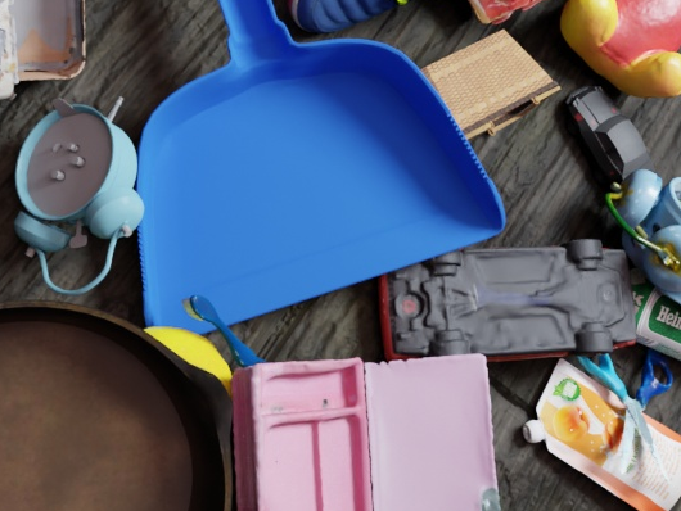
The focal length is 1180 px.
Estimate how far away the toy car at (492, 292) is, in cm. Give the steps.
Edges: (380, 311), (632, 290)
True size ≈ 17.9 cm
Size in pixels = √((632 - 380)² + (311 - 290)²) = 253 px
Depth = focal length · true size / size in pixels = 1180 · 17.9 / 253 = 83.5 cm
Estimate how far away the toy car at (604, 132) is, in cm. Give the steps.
Edges: (578, 88), (622, 183)
True size ≈ 8.2 cm
Size in pixels = √((622 - 578)² + (183 - 88)²) = 105 px
Depth = focal length · true size / size in pixels = 1180 · 8.2 / 105 = 92.2 cm
